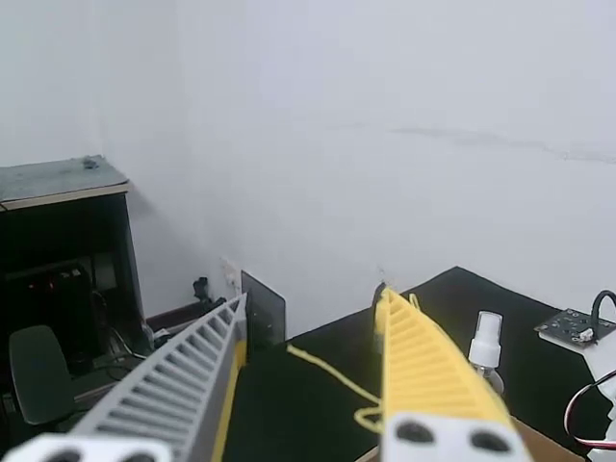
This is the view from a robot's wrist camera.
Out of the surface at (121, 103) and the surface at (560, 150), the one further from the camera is the surface at (121, 103).
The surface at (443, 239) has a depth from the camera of 0.76 metres.
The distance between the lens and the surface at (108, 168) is 1.63 metres.
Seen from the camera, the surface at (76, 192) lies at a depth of 1.47 metres.
